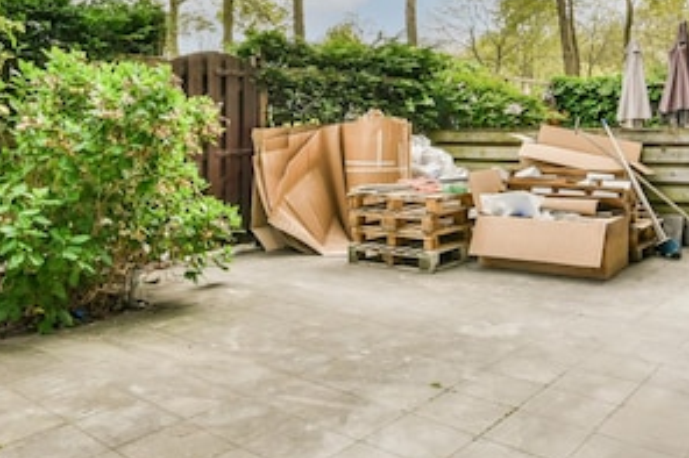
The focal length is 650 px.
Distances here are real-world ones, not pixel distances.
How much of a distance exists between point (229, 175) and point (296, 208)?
75 cm

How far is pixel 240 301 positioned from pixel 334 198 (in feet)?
7.60

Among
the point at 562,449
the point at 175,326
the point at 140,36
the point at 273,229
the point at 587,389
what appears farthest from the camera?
the point at 273,229

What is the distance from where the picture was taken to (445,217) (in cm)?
573

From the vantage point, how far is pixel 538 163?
6099 millimetres

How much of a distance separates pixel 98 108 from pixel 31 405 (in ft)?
5.52

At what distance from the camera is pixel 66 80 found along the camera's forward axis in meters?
3.70

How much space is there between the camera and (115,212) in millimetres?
3856

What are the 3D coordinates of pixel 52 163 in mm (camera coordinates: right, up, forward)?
(-1653, 377, 3626)

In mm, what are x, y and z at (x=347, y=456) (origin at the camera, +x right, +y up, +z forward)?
(7, -753, 2301)

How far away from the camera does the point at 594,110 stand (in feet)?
29.7

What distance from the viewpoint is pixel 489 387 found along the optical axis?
295 centimetres

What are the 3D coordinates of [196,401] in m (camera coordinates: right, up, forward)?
(-0.61, -0.69, 2.77)

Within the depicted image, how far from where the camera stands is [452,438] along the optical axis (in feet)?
8.06

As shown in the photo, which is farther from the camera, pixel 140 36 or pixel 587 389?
pixel 140 36

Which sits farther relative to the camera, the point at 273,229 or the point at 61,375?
the point at 273,229

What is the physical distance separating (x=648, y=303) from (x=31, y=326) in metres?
3.84

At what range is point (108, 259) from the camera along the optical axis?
12.3 feet

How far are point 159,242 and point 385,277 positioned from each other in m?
1.92

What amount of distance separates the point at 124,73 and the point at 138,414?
2.15 m

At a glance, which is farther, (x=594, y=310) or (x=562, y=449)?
(x=594, y=310)

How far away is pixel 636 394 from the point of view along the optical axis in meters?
2.89

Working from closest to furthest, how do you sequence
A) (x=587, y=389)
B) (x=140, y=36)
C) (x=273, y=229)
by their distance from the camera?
1. (x=587, y=389)
2. (x=140, y=36)
3. (x=273, y=229)
